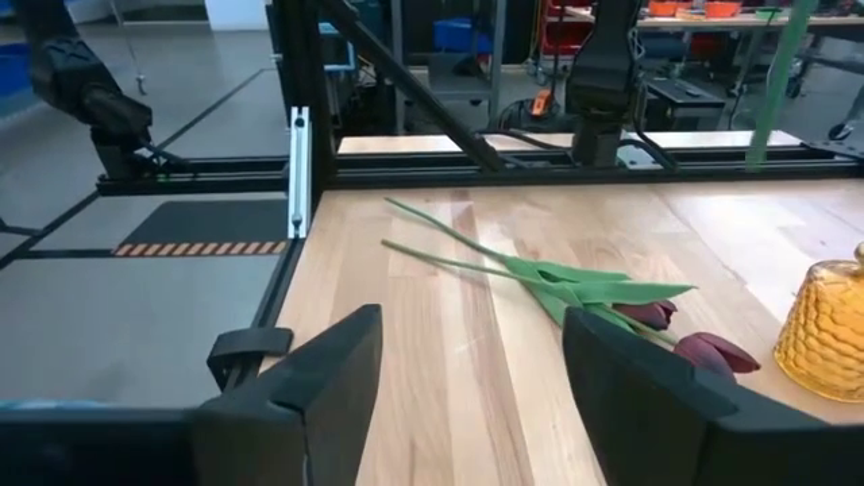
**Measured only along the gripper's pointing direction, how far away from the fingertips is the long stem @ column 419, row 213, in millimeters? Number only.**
387

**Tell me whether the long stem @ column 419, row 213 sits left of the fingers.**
yes

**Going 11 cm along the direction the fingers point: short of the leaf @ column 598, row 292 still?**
yes

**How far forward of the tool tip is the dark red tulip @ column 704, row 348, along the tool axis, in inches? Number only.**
6.1

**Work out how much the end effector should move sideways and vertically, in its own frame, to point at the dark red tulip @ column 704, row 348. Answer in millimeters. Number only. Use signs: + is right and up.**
[+171, -113]

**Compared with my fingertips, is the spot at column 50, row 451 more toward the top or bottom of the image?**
bottom

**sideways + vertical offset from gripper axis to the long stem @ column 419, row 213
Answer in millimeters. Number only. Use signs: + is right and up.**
[-29, -87]

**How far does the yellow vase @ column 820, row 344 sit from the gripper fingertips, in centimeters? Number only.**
30.9

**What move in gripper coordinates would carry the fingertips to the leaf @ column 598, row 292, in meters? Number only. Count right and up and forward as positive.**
[+0.122, -0.103, +0.220]

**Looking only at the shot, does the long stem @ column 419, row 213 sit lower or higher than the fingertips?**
higher

